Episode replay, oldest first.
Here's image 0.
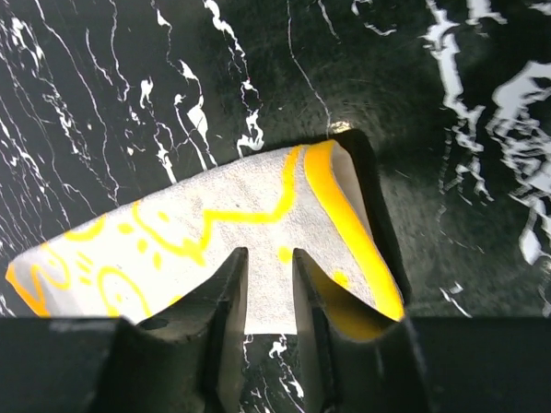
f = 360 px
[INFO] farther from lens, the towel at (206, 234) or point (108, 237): Point (108, 237).
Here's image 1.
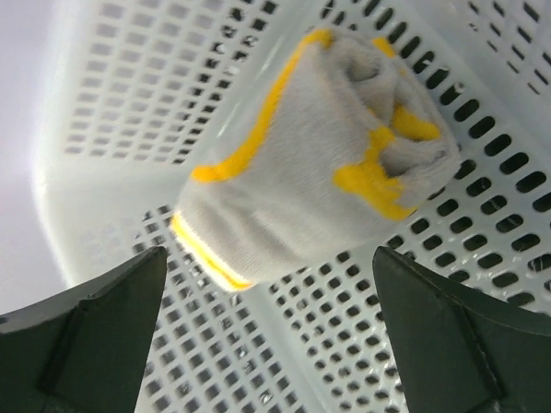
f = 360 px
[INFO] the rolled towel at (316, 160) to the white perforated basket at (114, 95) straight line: 131 mm.
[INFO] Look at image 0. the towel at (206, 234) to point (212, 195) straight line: 33 mm.
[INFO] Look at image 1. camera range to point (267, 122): 132 mm.
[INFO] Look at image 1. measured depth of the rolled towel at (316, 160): 126 mm.
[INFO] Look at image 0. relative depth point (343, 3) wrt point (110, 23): -78 mm.
